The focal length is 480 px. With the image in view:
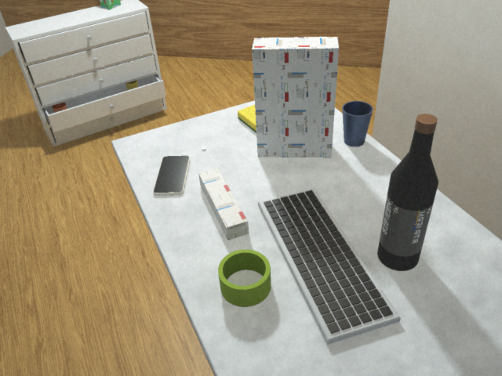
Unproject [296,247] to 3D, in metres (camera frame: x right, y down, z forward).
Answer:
(0.086, 0.113, 0.918)

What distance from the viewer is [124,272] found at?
7.053 ft

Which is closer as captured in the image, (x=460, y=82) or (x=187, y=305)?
(x=187, y=305)

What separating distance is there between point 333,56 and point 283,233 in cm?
38.0

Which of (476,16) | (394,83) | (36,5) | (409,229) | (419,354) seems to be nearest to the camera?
(419,354)

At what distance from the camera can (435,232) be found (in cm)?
94.8

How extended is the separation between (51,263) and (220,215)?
1544 millimetres

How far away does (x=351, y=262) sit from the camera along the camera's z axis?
2.878 ft

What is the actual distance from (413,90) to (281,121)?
0.555 m

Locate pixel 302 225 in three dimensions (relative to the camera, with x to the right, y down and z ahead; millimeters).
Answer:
(103, 75, 963)

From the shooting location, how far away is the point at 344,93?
329.1 centimetres

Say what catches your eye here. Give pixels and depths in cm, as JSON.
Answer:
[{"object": "phone", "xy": [172, 175], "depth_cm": 112.0}]

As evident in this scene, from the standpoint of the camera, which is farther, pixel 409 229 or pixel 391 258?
pixel 391 258

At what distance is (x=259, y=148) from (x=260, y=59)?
23.0cm

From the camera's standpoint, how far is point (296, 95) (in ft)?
3.469

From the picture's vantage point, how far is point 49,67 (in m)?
2.691

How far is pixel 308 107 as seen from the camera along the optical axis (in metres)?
1.073

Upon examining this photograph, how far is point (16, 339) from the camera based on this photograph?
190.7cm
